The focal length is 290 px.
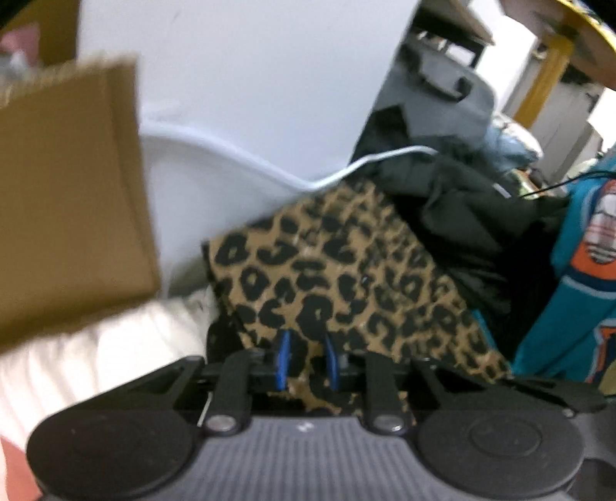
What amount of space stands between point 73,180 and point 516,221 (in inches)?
16.03

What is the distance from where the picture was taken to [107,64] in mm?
71

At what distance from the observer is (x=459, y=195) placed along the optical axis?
319 millimetres

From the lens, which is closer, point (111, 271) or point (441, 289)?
point (111, 271)

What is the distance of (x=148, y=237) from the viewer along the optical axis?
175 mm

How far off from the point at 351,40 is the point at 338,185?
0.127 meters

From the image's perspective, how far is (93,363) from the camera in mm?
144

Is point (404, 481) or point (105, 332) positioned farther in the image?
point (105, 332)

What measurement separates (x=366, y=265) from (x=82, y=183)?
183 millimetres

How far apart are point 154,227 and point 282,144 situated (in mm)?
110

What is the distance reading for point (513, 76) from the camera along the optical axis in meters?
1.076

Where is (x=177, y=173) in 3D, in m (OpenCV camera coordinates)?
(-0.083, -0.061, 0.160)

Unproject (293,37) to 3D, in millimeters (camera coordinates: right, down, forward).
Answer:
(-8, -139, 128)

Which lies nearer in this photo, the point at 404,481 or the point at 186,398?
the point at 404,481

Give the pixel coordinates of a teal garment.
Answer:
(578, 278)

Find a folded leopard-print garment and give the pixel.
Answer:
[339, 278]

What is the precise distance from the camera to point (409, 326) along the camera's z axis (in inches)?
7.12

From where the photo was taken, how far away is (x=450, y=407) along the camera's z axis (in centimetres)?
6.0

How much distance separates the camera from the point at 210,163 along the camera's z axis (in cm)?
17.0
